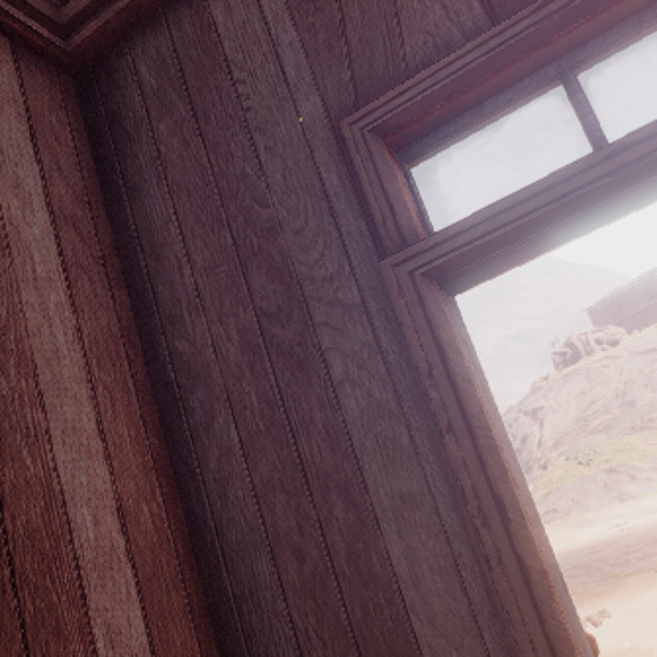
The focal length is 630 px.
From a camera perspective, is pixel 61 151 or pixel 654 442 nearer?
pixel 61 151

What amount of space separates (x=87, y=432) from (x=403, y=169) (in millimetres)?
1343

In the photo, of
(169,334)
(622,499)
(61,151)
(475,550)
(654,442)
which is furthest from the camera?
(654,442)

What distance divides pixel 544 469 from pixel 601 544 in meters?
13.7

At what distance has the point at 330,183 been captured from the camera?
2.16 meters

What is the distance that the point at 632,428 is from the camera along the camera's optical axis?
95.7 ft

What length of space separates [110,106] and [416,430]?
1870 millimetres

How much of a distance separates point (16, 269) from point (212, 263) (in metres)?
0.63

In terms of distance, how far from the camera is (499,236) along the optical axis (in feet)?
5.82

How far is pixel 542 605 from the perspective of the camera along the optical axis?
61.3 inches

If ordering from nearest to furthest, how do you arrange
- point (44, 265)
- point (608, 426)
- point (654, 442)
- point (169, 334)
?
point (44, 265), point (169, 334), point (654, 442), point (608, 426)

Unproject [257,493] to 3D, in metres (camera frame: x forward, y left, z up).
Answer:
(2.10, 0.24, -0.57)

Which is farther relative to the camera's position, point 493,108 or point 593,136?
point 493,108

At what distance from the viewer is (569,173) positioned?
171 cm

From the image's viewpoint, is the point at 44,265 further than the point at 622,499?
No

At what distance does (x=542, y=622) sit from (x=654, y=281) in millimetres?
55072

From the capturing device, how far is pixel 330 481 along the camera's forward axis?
1.99 meters

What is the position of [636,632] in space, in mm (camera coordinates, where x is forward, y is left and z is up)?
(8253, -4307, -4261)

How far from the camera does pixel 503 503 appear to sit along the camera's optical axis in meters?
1.65

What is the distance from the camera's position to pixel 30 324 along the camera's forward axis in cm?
203

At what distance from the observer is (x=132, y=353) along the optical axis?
2382 mm

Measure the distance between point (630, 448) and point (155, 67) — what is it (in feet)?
93.9

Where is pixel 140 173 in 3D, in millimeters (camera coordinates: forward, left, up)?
(2575, 737, 599)
